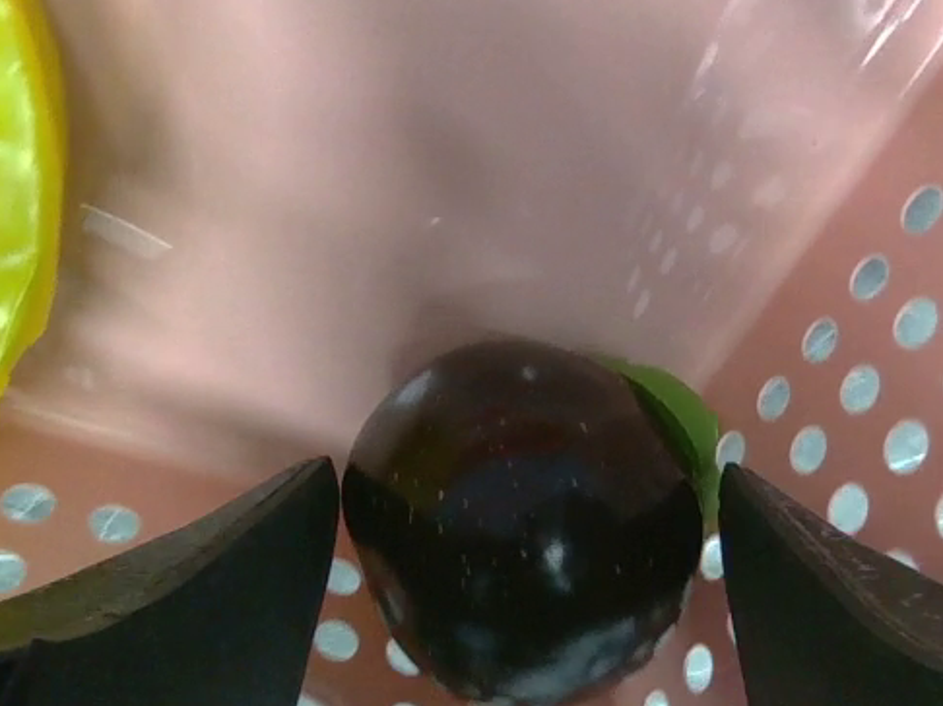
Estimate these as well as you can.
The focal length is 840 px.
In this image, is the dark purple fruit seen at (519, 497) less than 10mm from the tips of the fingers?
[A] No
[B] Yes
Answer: A
